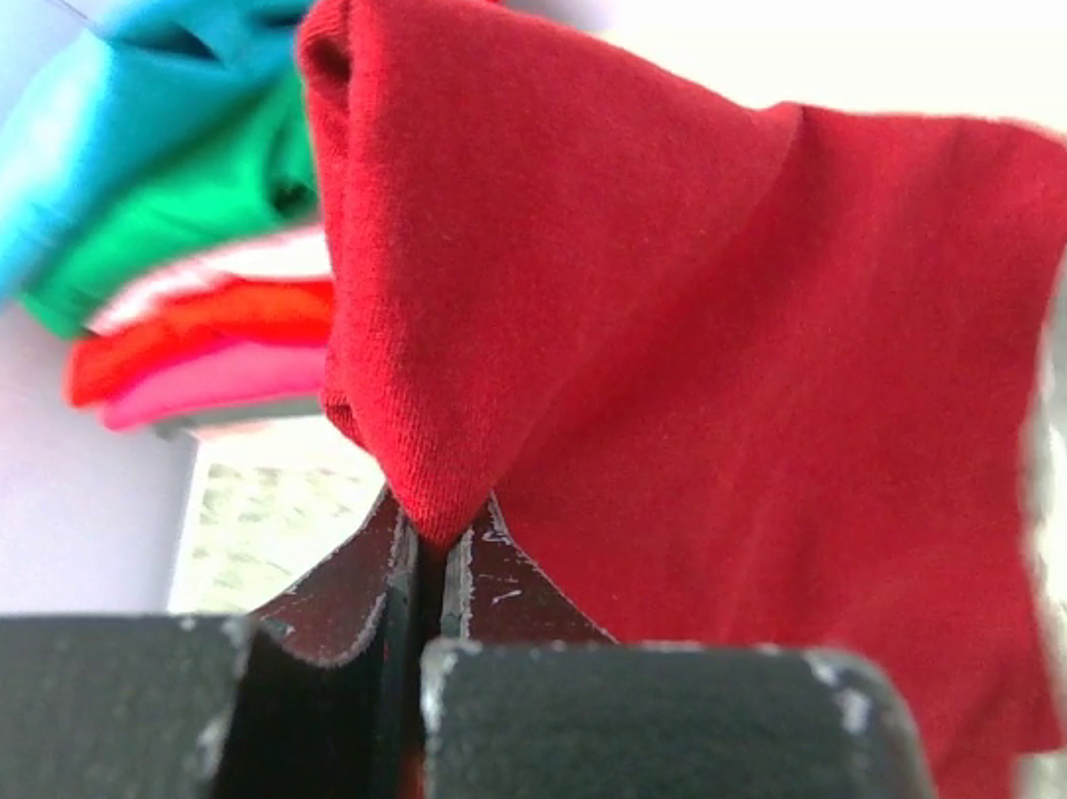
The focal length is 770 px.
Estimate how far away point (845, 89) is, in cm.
34.0
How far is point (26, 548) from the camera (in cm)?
47.7
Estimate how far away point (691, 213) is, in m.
0.138
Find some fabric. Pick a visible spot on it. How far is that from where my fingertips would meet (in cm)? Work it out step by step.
Where the fingertips would meet: at (448, 488), depth ≈ 14.9 cm
Fabric: at (188, 56), depth ≈ 25.9 cm
Ahead = object depth - fingertip depth = 25.9 - 14.9 = 11.0 cm
Right of the fingertips ≈ -9.3 cm
Down from the fingertips ≈ -13.3 cm
Distance = sqrt(ahead^2 + right^2 + down^2) = sqrt(11.0^2 + (-9.3)^2 + (-13.3)^2) = 19.6 cm
